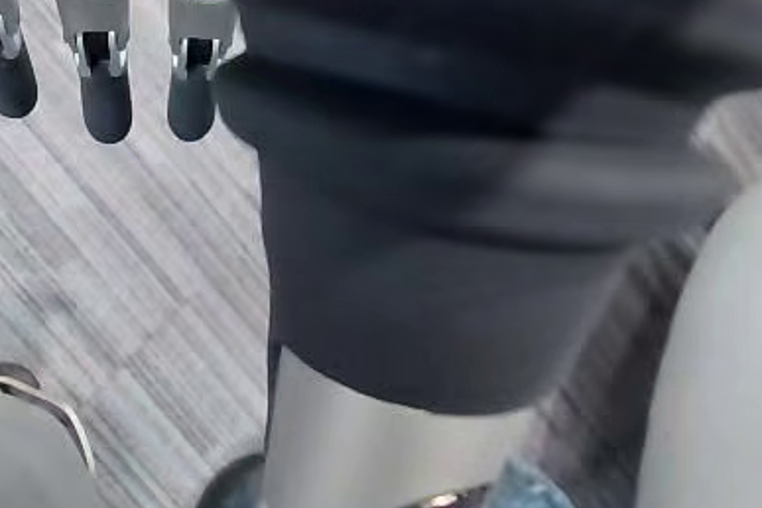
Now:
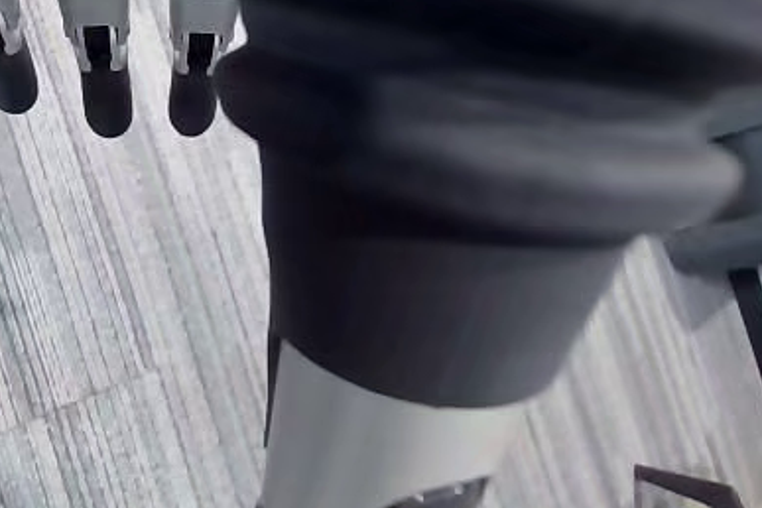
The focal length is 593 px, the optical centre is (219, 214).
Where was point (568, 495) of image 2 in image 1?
hidden
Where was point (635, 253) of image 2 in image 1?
hidden
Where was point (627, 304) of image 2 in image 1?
hidden
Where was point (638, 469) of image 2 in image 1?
hidden
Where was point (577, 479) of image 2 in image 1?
hidden
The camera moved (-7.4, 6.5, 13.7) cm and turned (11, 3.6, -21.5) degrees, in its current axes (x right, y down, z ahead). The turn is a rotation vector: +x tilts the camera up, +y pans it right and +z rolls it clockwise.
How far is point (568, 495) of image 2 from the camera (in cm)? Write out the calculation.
Match in image 1: hidden, so can't triangulate
Depth ≈ 63.3 cm
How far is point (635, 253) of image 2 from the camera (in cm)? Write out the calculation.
Match in image 1: hidden, so can't triangulate
Depth ≈ 80.5 cm
